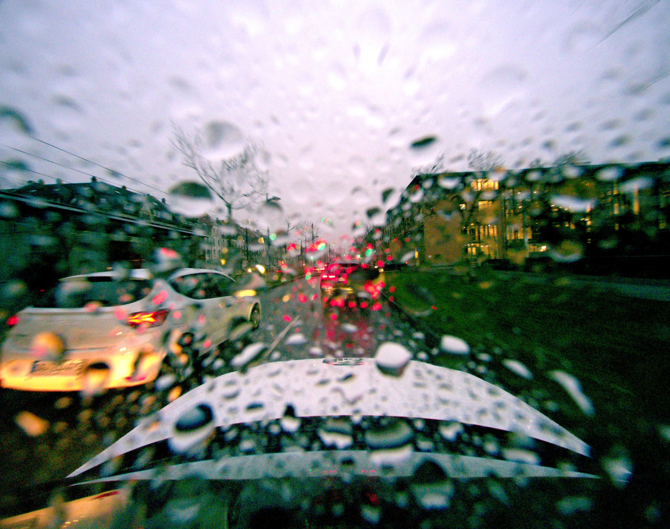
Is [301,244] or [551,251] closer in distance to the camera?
[301,244]

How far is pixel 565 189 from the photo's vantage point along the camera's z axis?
18.2 meters

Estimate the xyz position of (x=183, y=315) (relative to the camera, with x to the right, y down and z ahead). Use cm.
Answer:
(-198, 66, 319)

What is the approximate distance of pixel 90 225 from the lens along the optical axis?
5103 mm

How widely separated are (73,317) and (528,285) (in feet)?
38.8

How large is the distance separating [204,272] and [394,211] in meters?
22.9

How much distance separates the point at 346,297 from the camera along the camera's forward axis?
842 centimetres

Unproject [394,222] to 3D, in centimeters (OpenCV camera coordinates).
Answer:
(549, -408, 2530)

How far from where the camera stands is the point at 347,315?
27.3 feet

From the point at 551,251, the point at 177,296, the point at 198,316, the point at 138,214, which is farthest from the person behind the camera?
the point at 138,214

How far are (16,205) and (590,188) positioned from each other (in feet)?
87.2

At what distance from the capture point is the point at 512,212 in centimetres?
2181

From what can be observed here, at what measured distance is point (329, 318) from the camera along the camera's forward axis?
8.29m

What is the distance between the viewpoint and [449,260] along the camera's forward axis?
126ft

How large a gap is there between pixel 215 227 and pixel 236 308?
7830 cm

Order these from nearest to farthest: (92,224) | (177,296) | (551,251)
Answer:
1. (177,296)
2. (92,224)
3. (551,251)

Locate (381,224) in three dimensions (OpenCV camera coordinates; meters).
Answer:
(5.82, -5.27, 34.78)

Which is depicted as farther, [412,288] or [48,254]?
[412,288]

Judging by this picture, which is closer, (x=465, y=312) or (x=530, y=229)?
(x=465, y=312)

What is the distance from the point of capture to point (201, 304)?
3.61 metres

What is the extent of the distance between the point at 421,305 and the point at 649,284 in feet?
24.8

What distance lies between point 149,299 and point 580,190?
24.8 meters

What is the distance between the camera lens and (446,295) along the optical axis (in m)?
8.77
